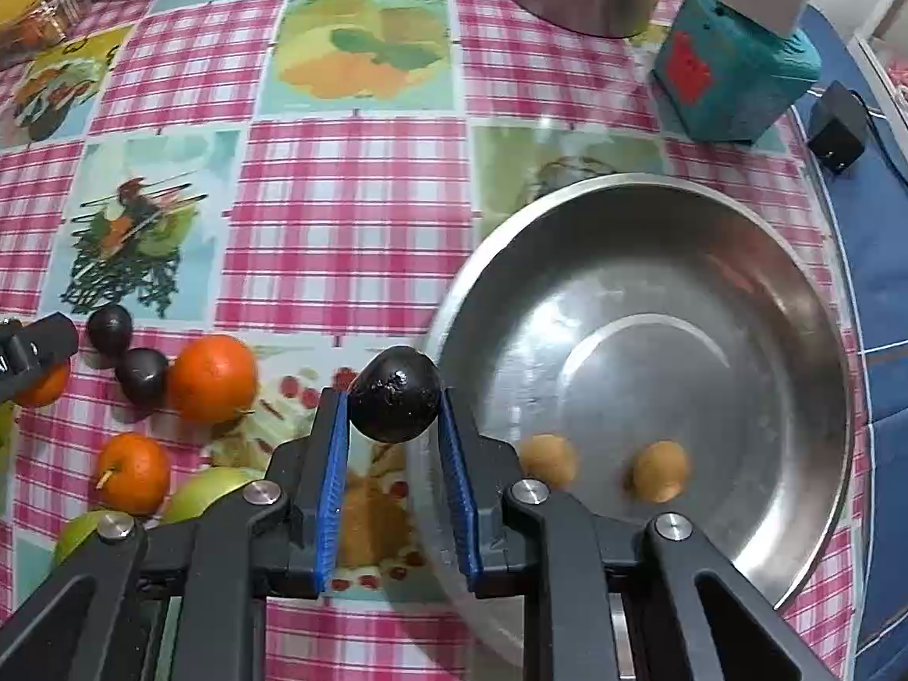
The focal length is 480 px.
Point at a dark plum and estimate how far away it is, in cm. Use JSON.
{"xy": [395, 395], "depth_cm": 11.3}
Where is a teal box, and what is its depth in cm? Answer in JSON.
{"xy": [732, 72], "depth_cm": 18.7}
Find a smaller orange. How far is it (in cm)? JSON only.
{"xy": [130, 470], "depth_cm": 16.8}
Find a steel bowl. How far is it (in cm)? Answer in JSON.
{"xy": [781, 304], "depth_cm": 18.9}
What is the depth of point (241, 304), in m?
0.22
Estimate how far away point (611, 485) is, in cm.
18.3
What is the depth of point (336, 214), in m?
0.23
